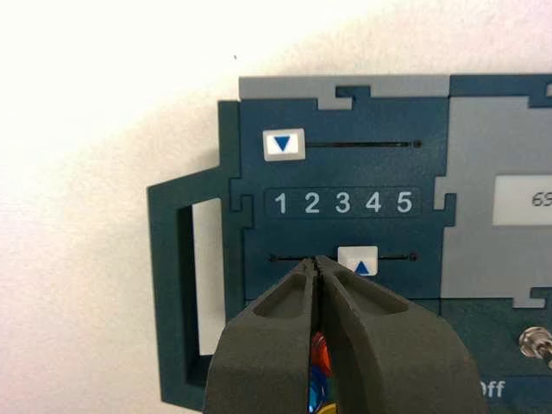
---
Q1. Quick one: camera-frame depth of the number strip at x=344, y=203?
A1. Looks like 18.2 cm.

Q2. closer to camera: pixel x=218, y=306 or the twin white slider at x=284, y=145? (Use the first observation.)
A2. Going with the twin white slider at x=284, y=145.

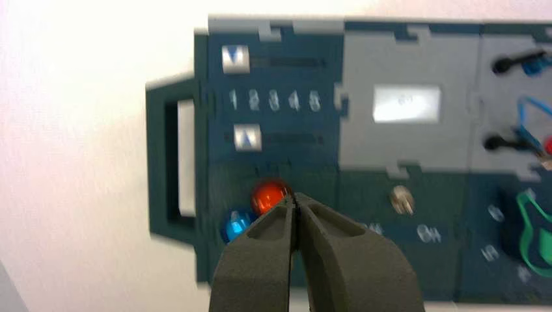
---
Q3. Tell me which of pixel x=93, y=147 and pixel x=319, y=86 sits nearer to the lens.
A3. pixel x=319, y=86

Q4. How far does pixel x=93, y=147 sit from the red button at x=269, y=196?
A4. Approximately 22.1 cm.

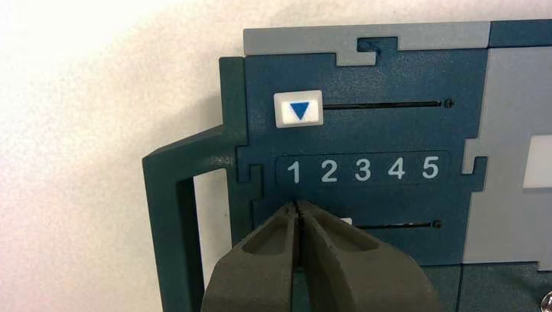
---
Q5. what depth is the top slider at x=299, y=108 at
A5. Depth: 12.3 cm.

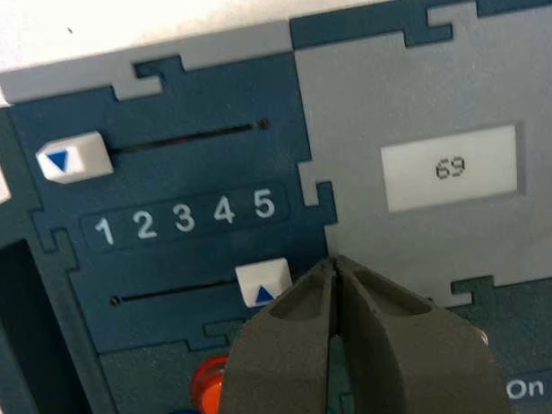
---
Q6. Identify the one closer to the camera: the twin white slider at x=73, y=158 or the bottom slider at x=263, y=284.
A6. The twin white slider is nearer the lens.

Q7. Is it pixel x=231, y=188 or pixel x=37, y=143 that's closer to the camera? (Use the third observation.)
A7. The nearer one is pixel x=231, y=188.

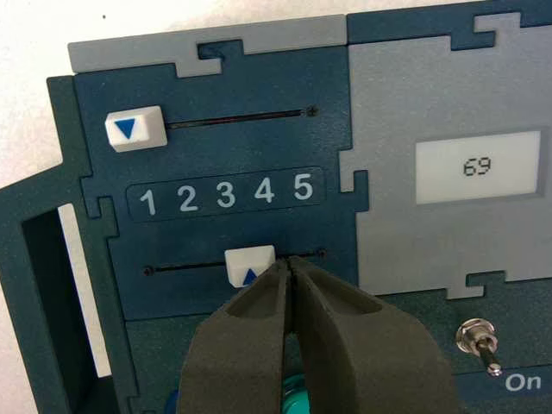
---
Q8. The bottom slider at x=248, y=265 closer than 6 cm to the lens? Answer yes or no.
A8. no

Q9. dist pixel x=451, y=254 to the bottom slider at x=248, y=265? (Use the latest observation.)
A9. Around 8.3 cm.

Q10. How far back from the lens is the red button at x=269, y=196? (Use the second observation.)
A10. Approximately 20.8 cm.

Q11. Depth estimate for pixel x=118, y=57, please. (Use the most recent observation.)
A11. About 13.1 cm from the camera.

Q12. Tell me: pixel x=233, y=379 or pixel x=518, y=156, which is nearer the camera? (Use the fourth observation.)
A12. Going with pixel x=233, y=379.

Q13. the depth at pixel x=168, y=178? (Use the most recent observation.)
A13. Somewhere near 14.2 cm.

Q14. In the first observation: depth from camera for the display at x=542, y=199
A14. 17.6 cm.

